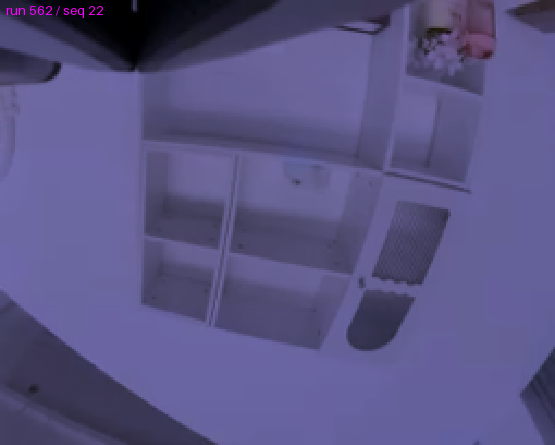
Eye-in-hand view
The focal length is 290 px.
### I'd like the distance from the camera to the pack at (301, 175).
0.88 m.

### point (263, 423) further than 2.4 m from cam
nope

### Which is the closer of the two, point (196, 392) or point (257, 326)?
Pretty sure it's point (257, 326).

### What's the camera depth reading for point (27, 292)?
It's roughly 1.27 m from the lens.

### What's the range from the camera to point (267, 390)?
Looks like 1.48 m.

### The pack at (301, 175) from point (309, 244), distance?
Straight line: 0.32 m.

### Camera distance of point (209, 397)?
Roughly 1.53 m from the viewpoint.

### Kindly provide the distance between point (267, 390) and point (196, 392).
0.41 m

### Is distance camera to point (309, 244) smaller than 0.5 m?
nope

